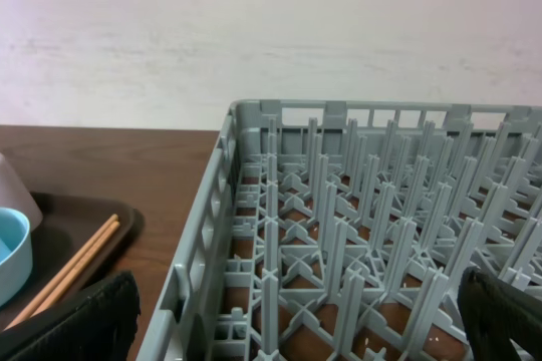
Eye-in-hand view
[request] Which way should the gripper move sideways to back away from the cup at (0,191), left or right, from the camera's view?
[a] right [b] left
[reply] a
[request] Suppose a fan blew on the cup at (0,191) from the side that faces away from the centre of the picture. Which way would it get pushed, left or right?
[a] left [b] right
[reply] b
